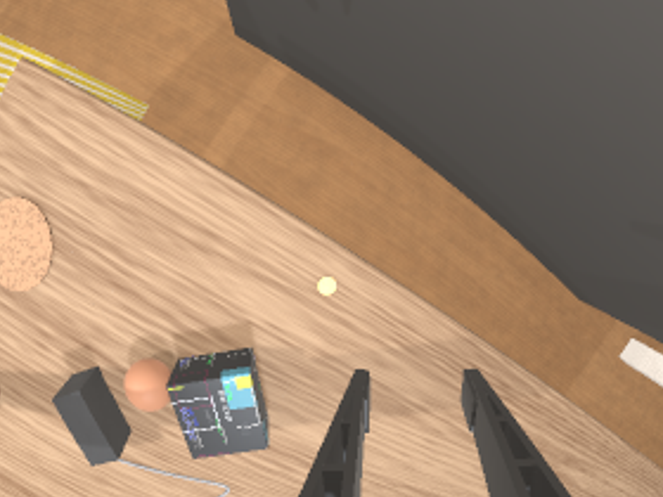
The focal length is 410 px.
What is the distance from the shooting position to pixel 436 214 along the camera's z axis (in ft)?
4.06

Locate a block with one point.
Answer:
[93,417]

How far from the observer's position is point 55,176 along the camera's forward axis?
1.205 ft

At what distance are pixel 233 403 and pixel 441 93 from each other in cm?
58.9

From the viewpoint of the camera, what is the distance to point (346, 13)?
58.9 centimetres

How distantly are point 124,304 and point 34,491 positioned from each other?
359mm

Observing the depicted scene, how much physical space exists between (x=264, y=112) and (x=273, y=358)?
864 mm

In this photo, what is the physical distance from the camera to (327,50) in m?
0.81

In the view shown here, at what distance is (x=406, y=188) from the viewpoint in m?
1.21

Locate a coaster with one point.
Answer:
(17,244)

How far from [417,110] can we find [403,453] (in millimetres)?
664

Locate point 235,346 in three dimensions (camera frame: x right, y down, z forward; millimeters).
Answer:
(-105, 103, 426)

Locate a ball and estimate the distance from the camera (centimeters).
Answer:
[147,384], 36.6 centimeters

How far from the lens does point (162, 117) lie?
1.08 meters

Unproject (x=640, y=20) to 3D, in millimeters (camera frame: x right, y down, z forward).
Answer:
(235, -203, 231)

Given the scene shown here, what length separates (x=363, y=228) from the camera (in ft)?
3.99

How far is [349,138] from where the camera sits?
3.817 ft

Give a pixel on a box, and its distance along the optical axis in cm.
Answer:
(219, 403), 36.9 cm
